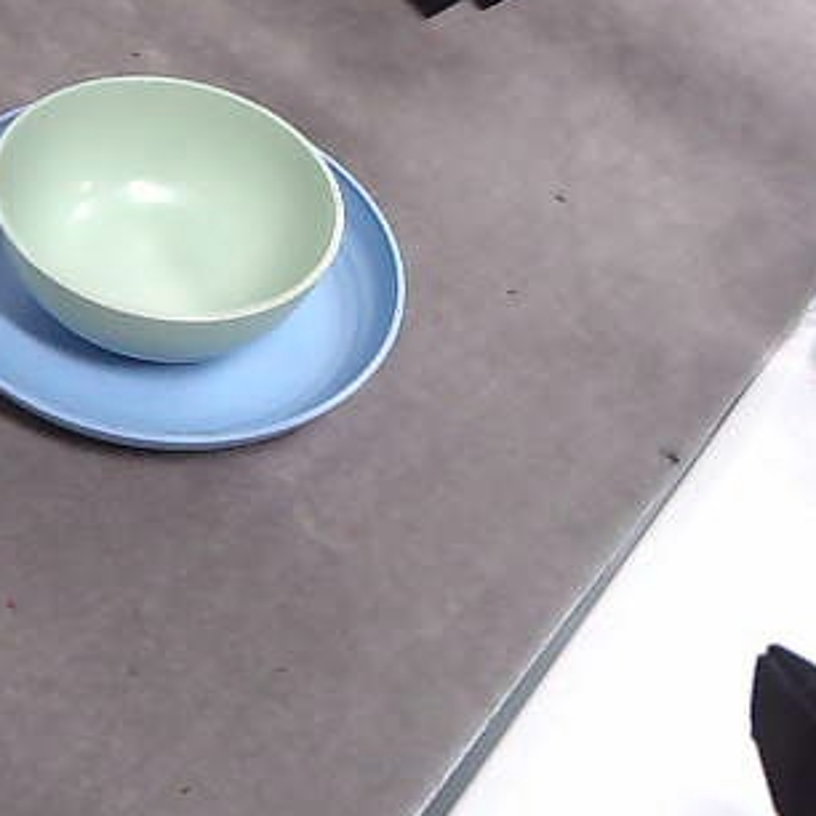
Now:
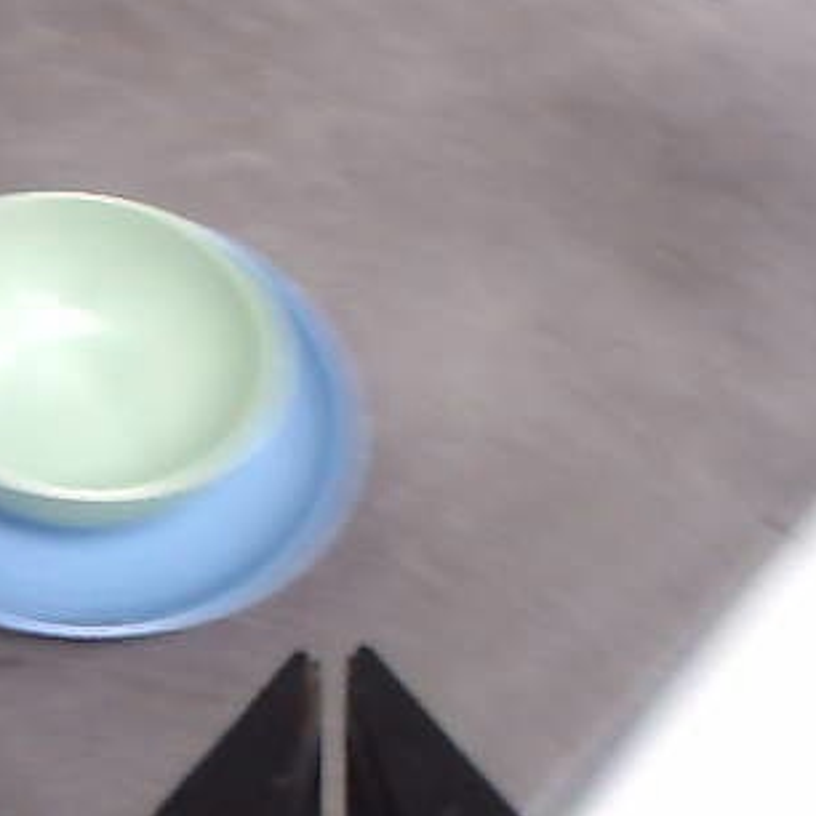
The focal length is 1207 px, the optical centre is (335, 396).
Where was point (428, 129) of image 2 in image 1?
[311, 94]
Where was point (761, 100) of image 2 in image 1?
[642, 41]
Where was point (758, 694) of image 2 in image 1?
[672, 621]
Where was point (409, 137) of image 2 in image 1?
[293, 103]
